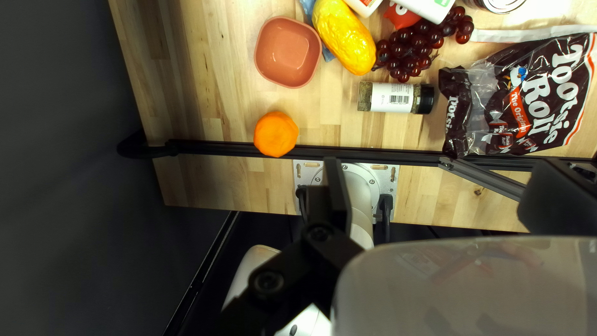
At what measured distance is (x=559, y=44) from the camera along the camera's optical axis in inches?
16.26

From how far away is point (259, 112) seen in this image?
1.861 feet

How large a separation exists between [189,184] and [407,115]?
0.435 metres

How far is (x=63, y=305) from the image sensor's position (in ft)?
1.645

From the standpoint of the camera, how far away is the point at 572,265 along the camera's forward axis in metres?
0.071

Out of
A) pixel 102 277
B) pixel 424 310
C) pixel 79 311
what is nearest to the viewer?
pixel 424 310

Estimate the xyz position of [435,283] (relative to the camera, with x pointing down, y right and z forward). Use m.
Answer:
(0.023, 0.028, 0.068)

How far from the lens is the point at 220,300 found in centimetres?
83.5

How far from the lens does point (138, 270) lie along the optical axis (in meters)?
0.669

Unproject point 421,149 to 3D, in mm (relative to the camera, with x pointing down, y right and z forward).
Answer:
(-38, 206, 552)

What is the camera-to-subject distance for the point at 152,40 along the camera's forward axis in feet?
1.755

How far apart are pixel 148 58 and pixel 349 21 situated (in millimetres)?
339

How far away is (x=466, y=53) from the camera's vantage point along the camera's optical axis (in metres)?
0.467

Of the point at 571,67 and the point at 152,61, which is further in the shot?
the point at 152,61

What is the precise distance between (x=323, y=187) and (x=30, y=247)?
0.497 meters

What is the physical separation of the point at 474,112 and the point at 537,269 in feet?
1.462

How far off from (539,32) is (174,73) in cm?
53.3

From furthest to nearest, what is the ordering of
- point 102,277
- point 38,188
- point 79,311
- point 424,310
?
point 102,277 > point 79,311 > point 38,188 > point 424,310

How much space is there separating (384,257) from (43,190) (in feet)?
1.774

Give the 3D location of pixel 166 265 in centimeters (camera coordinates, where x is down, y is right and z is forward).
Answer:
(21.6, -30.7, 76.6)

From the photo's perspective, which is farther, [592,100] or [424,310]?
[592,100]

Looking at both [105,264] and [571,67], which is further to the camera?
[105,264]

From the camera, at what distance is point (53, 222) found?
0.480 m
